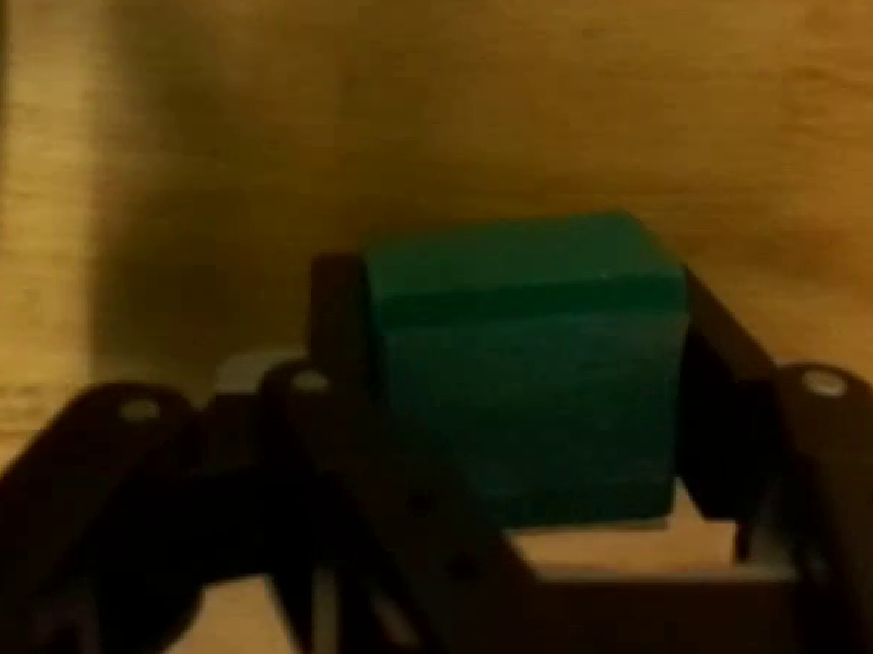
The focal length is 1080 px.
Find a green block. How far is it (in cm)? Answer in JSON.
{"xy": [532, 380], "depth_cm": 14.1}
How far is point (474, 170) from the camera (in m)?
0.182
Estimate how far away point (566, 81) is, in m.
0.177
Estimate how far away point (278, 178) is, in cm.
18.3
